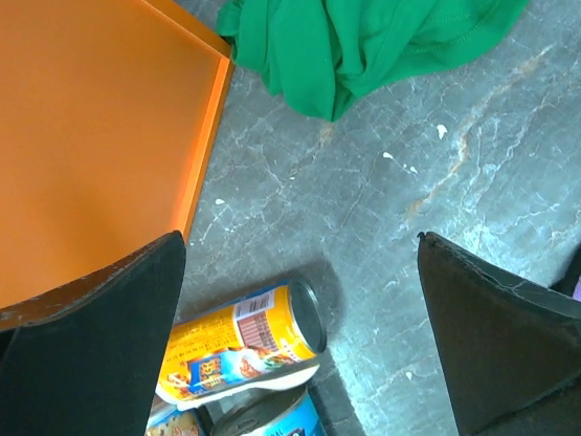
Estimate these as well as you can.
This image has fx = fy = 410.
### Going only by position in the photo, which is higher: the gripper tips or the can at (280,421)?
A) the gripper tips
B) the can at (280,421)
A

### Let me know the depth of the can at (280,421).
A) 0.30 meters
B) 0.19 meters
A

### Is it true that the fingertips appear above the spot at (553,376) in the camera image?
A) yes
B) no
A

